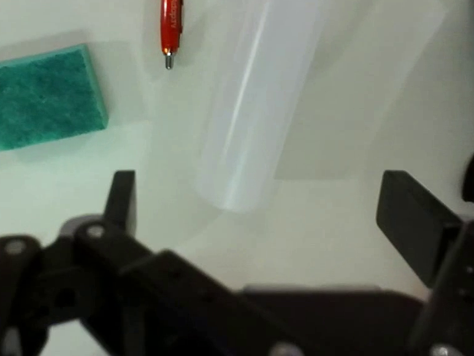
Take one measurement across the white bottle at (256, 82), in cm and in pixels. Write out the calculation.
True size ≈ 5.8 cm
Opposite edges: (220, 71), (298, 96)
Apparent size = √((298 − 220)² + (96 − 71)²) = 82 px
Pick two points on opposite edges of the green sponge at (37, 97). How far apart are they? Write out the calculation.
True size ≈ 6.0 cm
Opposite edges: (28, 56), (47, 141)
Apparent size = √((47 − 28)² + (141 − 56)²) = 87 px
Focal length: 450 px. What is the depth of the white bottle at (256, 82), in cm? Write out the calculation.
Distance from the camera = focal length × true size ÷ apparent size = 450 × 5.8 ÷ 82 = 31.8 cm
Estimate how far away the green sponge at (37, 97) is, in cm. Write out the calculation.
Distance from the camera = focal length × true size ÷ apparent size = 450 × 6.0 ÷ 87 = 31.0 cm
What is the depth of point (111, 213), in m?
0.127
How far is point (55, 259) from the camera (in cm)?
11.2
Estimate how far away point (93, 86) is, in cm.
30.9
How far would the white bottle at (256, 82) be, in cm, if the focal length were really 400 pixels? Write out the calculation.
Distance from the camera = focal length × true size ÷ apparent size = 400 × 5.8 ÷ 82 = 28.3 cm
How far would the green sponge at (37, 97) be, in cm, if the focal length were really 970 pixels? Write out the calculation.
Distance from the camera = focal length × true size ÷ apparent size = 970 × 6.0 ÷ 87 = 66.9 cm
